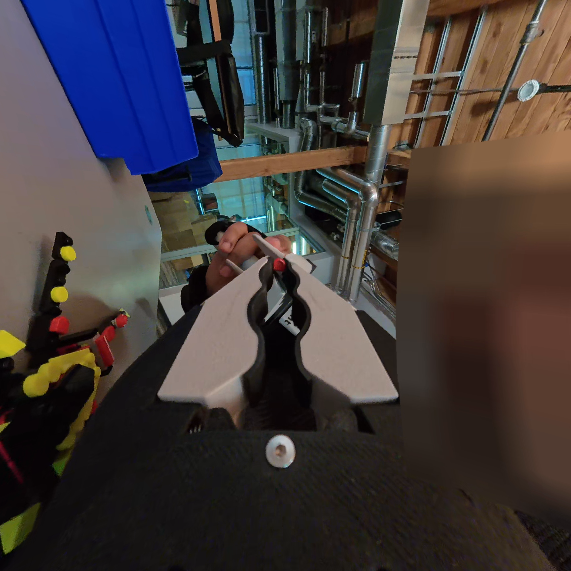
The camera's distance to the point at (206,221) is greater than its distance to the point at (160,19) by 4.25 metres.
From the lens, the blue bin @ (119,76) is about 0.22 metres away.
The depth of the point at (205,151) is 2.22 metres.
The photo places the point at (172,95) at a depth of 0.23 metres.
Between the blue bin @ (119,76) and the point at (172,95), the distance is 0.04 metres.
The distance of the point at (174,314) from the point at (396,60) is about 3.68 metres.
